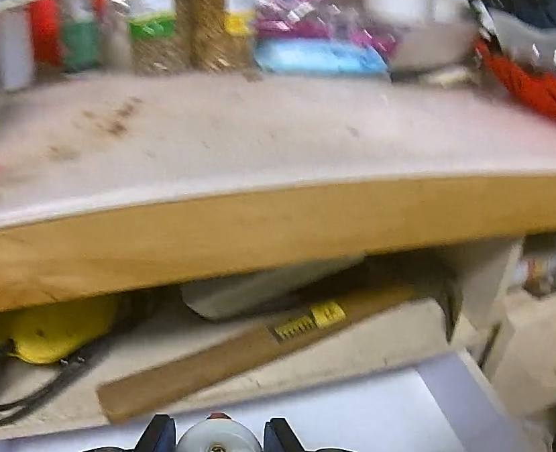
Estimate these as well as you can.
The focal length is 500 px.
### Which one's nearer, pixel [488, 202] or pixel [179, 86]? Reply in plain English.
Pretty sure it's pixel [488, 202].

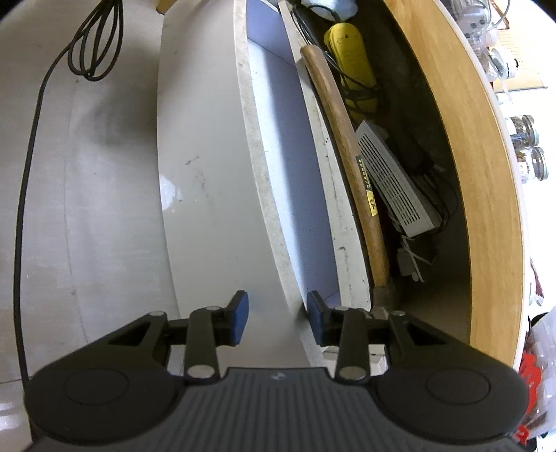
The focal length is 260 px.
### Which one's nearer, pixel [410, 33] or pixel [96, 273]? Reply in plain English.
Pretty sure it's pixel [410, 33].

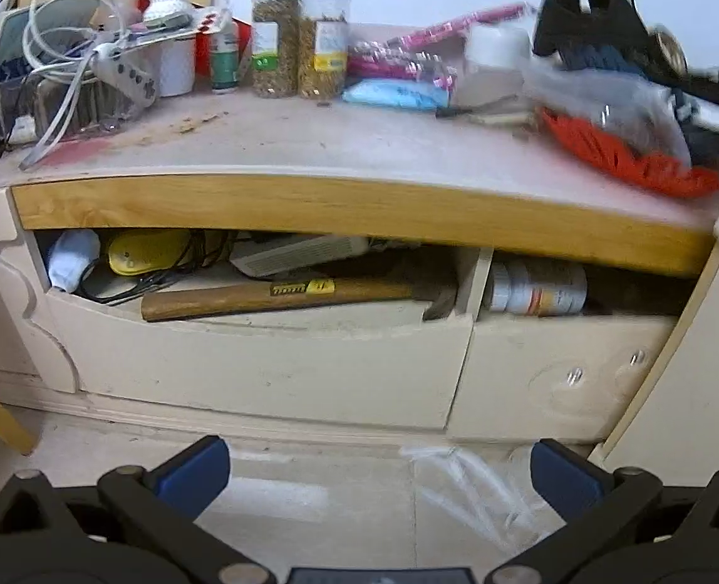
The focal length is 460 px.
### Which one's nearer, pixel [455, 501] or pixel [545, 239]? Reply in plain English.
Pretty sure it's pixel [545, 239].

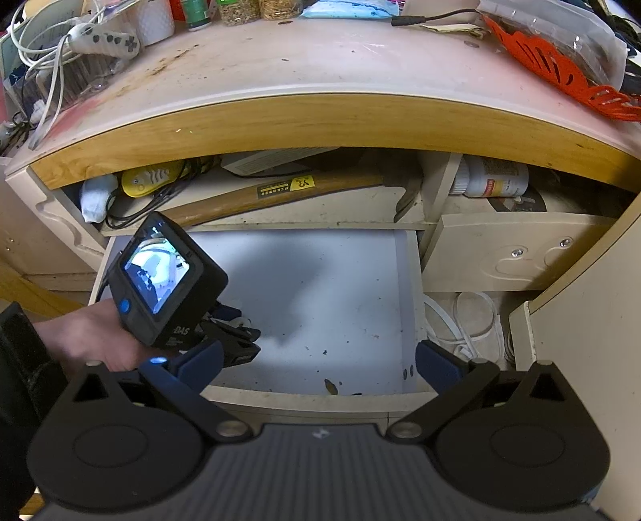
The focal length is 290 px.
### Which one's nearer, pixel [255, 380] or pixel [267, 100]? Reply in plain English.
Pretty sure it's pixel [267, 100].

